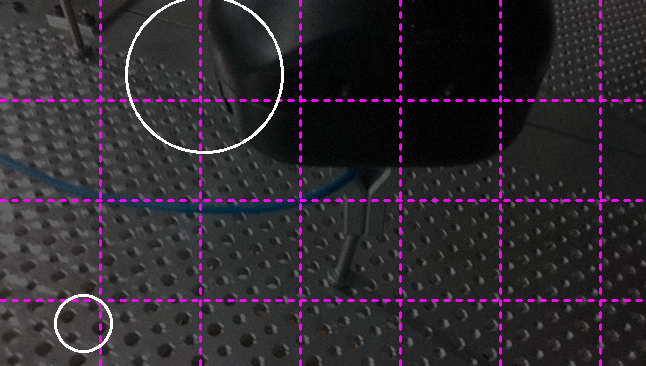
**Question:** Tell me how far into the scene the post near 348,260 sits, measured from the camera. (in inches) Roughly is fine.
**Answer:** 11 inches, roughly.

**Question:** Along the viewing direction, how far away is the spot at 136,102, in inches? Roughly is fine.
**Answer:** I'd say 15 inches.

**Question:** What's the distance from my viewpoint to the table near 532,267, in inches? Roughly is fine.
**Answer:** Roughly 13 inches.

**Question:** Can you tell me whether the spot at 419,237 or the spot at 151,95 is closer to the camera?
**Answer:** I'd say the spot at 419,237.

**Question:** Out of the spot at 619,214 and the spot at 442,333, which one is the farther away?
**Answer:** The spot at 619,214 is further away.

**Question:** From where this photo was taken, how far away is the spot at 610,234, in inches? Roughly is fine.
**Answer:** Looks like 14 inches.

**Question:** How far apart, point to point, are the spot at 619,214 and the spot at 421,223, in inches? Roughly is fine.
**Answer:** I get 7 inches.

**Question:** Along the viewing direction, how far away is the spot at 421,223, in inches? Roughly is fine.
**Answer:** Roughly 13 inches.

